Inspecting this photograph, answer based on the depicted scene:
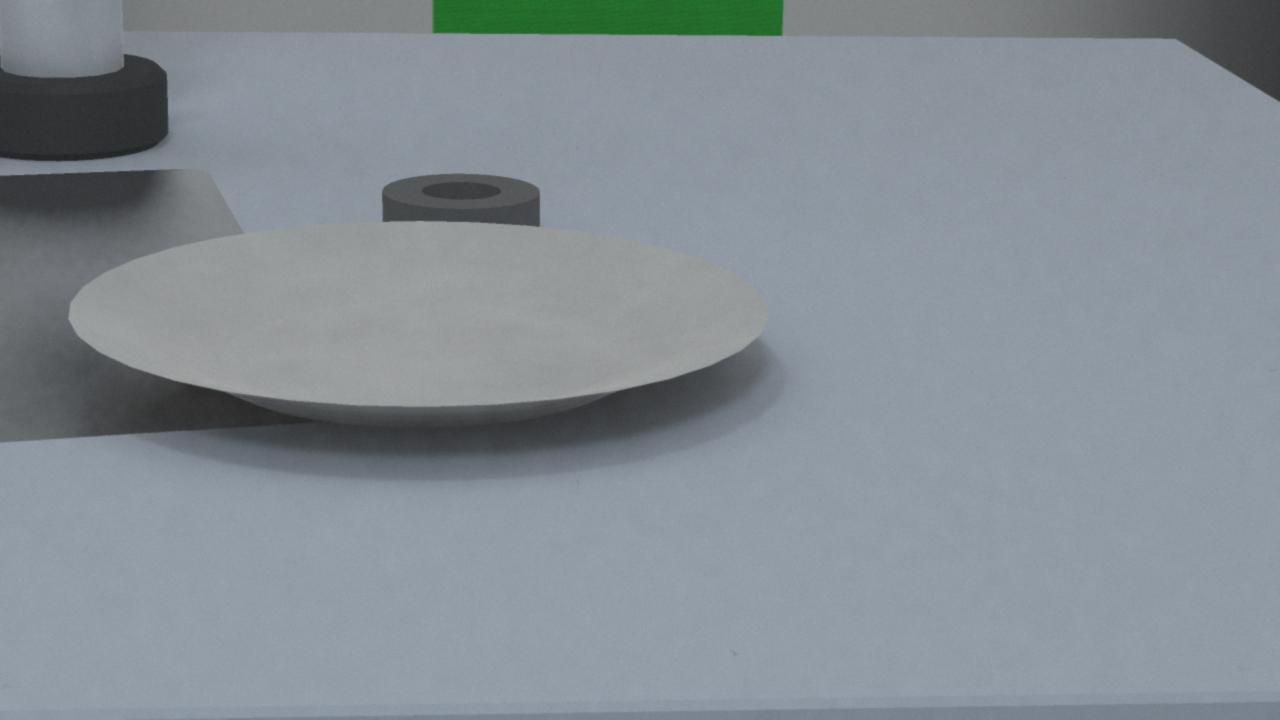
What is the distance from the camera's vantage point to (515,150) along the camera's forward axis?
48.92 inches

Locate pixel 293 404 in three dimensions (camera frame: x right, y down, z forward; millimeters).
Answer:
(-106, 14, 818)

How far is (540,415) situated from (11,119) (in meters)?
0.442

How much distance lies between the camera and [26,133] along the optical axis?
1.191 meters

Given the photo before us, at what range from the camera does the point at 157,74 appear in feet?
4.022

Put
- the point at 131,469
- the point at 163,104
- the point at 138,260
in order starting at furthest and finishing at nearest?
the point at 163,104, the point at 138,260, the point at 131,469

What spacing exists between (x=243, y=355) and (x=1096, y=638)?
0.336 meters

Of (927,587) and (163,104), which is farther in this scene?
(163,104)

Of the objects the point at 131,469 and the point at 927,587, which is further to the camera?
the point at 131,469

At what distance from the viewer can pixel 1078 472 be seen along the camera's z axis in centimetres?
81.1

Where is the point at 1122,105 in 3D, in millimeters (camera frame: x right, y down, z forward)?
(250, -132, 1382)

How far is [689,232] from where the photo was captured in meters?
1.096

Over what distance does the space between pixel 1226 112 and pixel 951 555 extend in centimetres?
69.0

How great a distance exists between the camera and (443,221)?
104.6cm

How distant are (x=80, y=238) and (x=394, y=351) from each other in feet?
0.706

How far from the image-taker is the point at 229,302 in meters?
0.941

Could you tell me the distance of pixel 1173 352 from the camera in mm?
940
